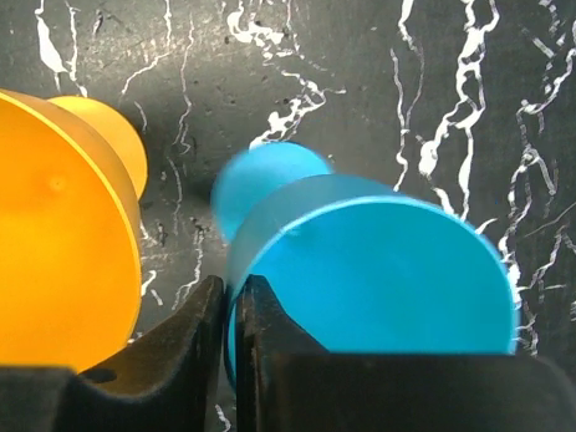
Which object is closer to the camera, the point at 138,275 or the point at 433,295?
the point at 138,275

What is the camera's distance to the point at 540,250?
1.145 feet

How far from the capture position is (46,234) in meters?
0.191

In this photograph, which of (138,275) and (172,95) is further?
(172,95)

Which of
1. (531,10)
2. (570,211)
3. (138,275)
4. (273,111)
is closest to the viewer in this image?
(138,275)

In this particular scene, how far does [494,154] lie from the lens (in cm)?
32.1

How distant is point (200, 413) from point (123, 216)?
4.9 cm

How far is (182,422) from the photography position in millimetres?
60

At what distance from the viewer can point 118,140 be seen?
25.0cm

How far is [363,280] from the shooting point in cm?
19.7

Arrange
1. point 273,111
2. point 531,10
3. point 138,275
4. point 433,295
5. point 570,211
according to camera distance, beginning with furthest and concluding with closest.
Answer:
point 570,211, point 531,10, point 273,111, point 433,295, point 138,275

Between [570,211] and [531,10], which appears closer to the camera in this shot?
[531,10]

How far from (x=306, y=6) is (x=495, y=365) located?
0.266m

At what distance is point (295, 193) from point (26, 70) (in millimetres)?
174

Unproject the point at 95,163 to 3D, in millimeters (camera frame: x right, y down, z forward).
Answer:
(-43, -12, 107)

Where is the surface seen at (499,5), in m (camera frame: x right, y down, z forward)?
(0.124, -0.124, 0.298)

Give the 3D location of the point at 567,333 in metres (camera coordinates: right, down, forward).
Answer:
(0.209, 0.088, 0.374)

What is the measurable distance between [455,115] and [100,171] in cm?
25.3

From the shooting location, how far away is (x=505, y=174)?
0.327 meters

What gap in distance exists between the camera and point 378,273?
0.193 metres

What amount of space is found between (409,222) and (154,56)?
16.5 centimetres

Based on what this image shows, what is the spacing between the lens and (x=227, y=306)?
133 mm

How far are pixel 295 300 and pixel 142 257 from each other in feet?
0.399
